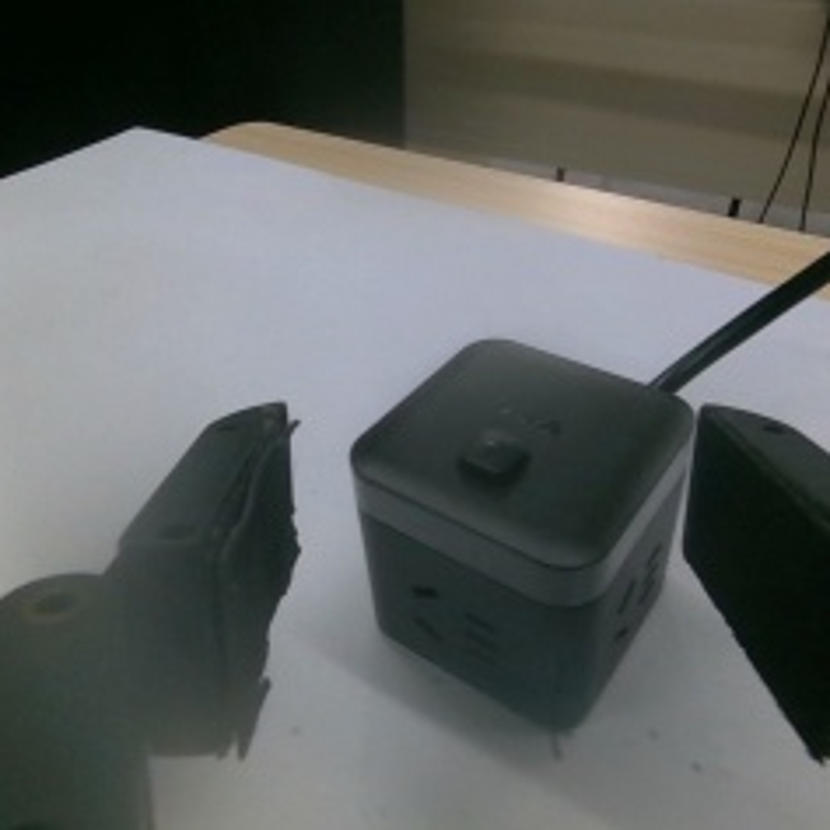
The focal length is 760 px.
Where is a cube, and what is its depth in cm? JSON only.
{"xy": [523, 520], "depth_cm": 14.5}
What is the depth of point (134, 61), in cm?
74.7
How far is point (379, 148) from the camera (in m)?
0.527
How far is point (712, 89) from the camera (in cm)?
128.7
